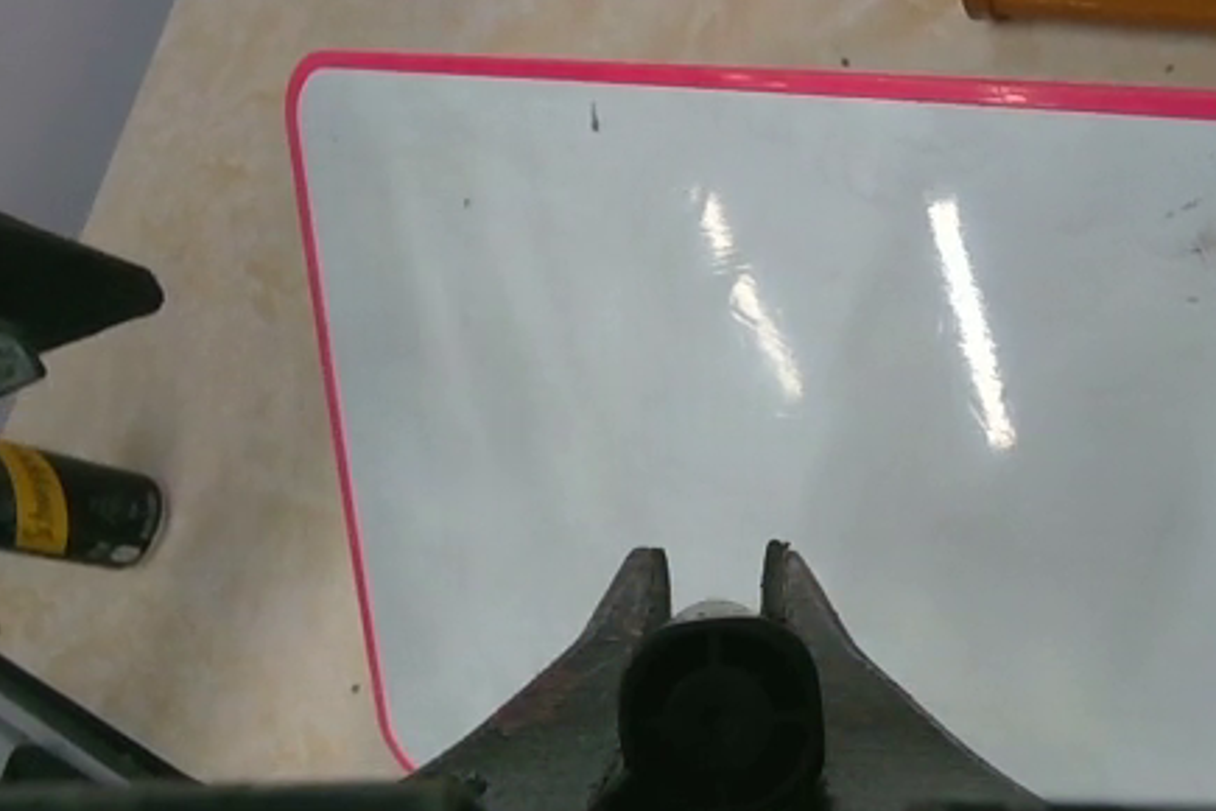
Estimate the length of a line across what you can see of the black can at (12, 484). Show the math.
Real span ~ 5.4 cm
Opposite edges: (2, 550), (19, 445)
Span in the image = sqrt((19 - 2)**2 + (550 - 445)**2) = 106 px
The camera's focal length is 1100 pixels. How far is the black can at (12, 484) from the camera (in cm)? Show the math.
Distance = focal length * real span / span in the image = 1100 * 5.4 / 106 = 56.0 cm
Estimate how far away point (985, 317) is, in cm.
25.7
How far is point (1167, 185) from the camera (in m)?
0.225
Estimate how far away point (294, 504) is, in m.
0.581
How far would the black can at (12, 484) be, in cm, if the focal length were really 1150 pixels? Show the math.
Distance = focal length * real span / span in the image = 1150 * 5.4 / 106 = 58.6 cm
